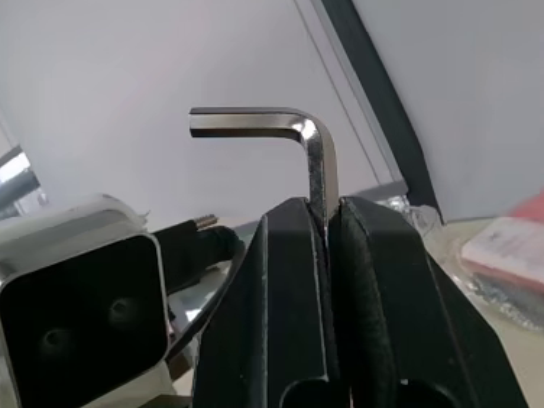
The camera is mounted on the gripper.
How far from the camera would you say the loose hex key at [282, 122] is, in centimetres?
Approximately 9.6 centimetres

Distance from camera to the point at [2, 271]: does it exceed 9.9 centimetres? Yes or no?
Yes

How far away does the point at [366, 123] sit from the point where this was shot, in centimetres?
Approximately 97.9 centimetres

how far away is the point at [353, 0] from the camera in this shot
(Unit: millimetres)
Approximately 888 millimetres

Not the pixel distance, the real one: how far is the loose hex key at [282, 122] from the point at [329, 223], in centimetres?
Approximately 2.0 centimetres

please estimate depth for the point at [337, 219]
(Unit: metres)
Approximately 0.089 metres

